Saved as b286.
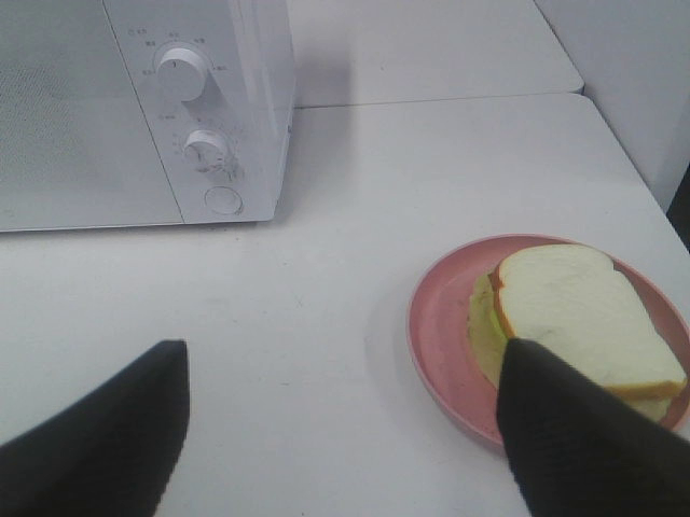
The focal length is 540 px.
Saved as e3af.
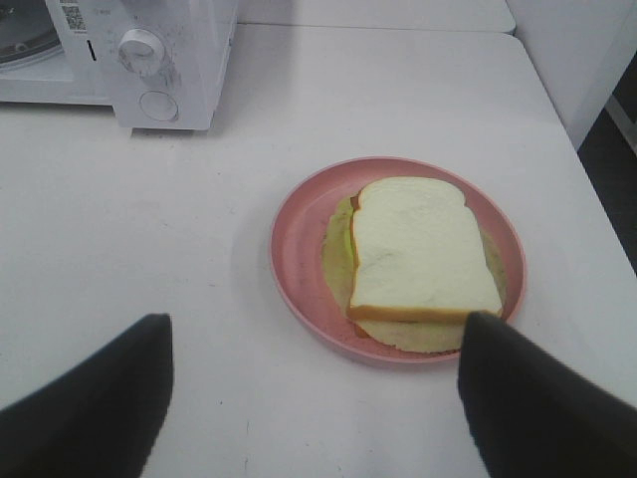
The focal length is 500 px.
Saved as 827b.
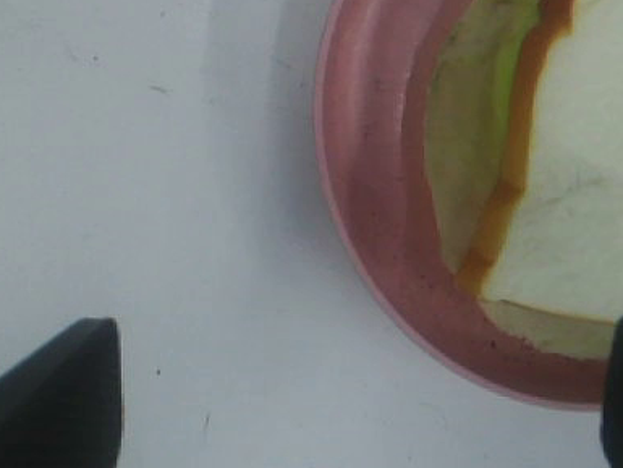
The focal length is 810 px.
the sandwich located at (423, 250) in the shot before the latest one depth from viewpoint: 376 millimeters.
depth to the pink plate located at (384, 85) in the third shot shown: 289 millimeters.
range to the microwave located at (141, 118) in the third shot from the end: 467 millimeters.
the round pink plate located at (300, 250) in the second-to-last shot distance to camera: 428 millimeters.
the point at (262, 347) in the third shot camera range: 294 millimeters.
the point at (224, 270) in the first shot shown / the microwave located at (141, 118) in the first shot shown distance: 157 millimeters.
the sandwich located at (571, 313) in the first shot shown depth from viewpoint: 397 millimeters.
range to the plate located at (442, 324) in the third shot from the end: 451 millimeters.
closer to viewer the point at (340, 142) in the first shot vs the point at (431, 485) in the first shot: The point at (431, 485) in the first shot.
